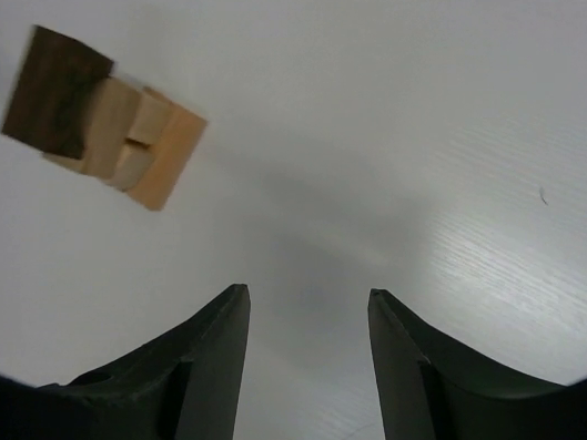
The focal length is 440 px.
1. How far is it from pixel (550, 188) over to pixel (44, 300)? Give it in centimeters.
37.4 cm
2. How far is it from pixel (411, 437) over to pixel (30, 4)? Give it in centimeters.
41.9 cm
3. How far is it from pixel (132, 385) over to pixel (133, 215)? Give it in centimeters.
27.9 cm
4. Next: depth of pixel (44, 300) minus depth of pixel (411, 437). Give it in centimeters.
26.5 cm
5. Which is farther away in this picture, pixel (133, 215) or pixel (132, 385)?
pixel (133, 215)
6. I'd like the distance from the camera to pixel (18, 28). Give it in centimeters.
36.2 cm
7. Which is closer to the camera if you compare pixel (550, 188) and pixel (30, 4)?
pixel (550, 188)
